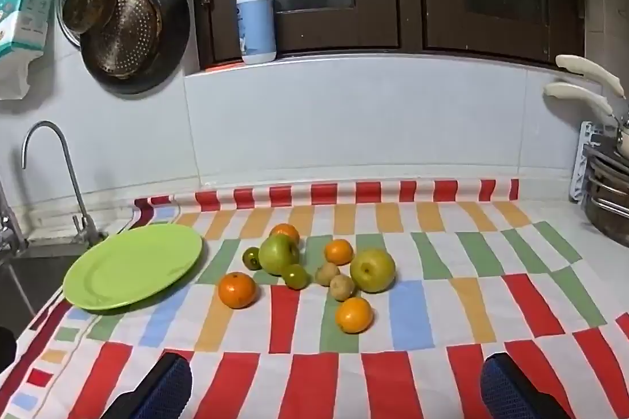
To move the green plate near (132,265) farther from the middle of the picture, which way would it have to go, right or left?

Left.

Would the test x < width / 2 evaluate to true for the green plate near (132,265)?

Yes.

